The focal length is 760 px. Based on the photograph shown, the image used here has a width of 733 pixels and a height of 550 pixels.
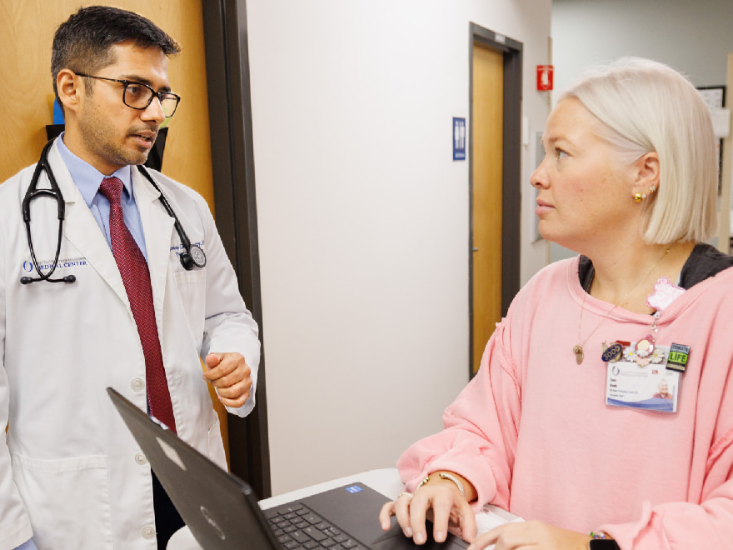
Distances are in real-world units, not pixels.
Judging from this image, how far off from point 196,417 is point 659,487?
979 millimetres

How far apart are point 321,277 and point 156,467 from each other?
190 centimetres

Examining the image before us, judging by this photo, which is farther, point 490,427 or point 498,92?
point 498,92

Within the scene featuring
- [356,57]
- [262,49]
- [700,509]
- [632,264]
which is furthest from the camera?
[356,57]

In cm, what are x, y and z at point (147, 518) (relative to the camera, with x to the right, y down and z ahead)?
(-44, 49, 153)

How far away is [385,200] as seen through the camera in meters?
3.17

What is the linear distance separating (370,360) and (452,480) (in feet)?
6.53

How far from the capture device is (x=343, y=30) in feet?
9.18

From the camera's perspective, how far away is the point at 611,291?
47.4 inches

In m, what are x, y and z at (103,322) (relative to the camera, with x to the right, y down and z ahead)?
(-0.52, 0.09, 1.50)

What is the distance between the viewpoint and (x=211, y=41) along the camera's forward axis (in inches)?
91.7

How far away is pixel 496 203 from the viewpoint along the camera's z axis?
454cm

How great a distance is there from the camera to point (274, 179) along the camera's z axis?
250cm

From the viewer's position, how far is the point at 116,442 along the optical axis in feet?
4.97

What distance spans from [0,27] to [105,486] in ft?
3.48

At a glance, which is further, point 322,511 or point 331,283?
point 331,283

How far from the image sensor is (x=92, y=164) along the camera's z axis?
1.56 meters

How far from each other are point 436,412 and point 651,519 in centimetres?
288

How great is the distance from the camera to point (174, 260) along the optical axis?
1.66m

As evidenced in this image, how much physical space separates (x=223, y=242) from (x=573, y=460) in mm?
1526

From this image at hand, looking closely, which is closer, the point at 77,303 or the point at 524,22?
the point at 77,303

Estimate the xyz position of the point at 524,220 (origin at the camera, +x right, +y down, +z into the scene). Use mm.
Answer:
(980, -339, 4771)

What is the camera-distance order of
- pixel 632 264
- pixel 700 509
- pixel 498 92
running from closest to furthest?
pixel 700 509
pixel 632 264
pixel 498 92
